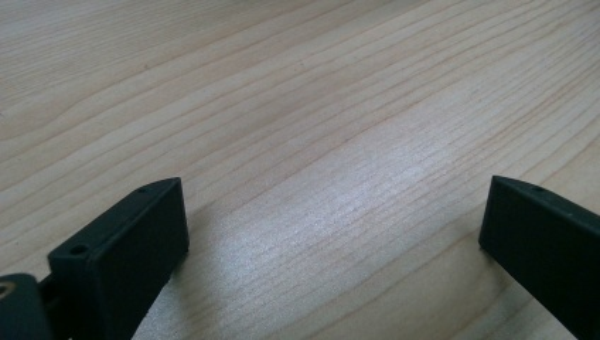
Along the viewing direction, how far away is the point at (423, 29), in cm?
12.5 centimetres
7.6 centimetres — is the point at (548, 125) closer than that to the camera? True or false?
False
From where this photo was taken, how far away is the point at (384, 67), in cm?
11.5 centimetres
